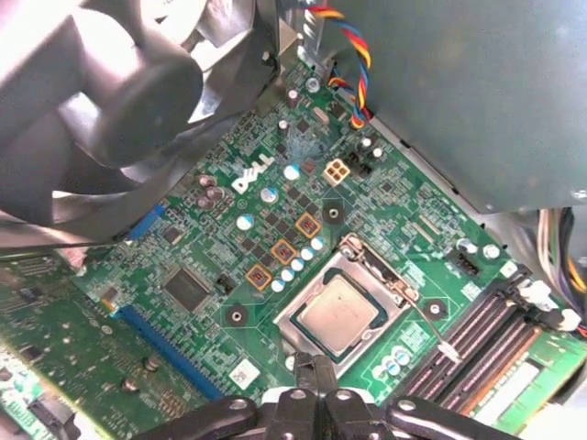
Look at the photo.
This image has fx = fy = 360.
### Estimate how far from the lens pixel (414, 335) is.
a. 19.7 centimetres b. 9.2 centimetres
a

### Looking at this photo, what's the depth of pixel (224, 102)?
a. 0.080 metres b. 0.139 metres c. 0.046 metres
b

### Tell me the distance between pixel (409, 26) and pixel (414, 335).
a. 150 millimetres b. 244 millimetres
a

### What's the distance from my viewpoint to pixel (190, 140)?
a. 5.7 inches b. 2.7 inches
a

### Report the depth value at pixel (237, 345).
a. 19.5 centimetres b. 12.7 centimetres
a

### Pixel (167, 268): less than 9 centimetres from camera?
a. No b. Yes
a

